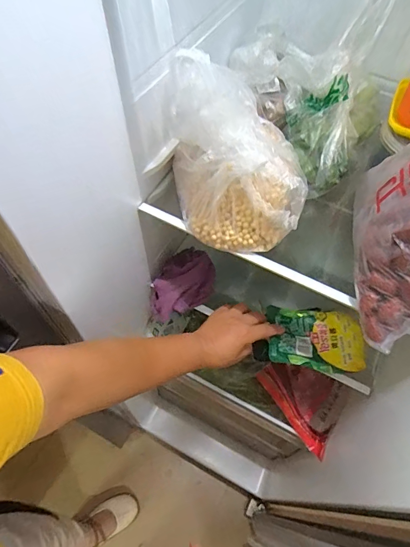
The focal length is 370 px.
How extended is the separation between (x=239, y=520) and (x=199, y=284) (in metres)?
0.881

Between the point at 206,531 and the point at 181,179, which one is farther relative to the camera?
the point at 206,531

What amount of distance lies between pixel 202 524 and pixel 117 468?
31.0 cm

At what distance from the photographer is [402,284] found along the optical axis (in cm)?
36.3

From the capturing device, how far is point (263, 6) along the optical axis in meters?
0.539

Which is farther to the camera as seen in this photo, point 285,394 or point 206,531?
point 206,531

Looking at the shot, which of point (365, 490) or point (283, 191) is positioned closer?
point (283, 191)

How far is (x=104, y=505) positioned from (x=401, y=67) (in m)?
1.300

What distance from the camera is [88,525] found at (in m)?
1.070

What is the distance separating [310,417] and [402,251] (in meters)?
0.507

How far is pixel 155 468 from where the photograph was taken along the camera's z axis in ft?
3.881

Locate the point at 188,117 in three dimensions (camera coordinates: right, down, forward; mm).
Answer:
(-17, -159, 375)

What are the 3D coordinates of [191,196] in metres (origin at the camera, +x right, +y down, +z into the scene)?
(-0.016, -0.094, 0.449)

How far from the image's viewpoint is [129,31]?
328 millimetres

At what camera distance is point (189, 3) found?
1.277 ft

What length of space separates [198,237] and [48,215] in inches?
9.82

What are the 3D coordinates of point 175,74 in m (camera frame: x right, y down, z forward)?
(-0.027, -0.181, 0.335)

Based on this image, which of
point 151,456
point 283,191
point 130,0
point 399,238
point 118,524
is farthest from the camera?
point 151,456

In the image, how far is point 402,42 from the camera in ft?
1.765

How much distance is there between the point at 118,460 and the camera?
117.7 cm

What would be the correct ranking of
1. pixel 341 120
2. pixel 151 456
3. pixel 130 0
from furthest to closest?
1. pixel 151 456
2. pixel 341 120
3. pixel 130 0

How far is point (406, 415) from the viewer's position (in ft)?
1.506

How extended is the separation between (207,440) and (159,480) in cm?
20.4
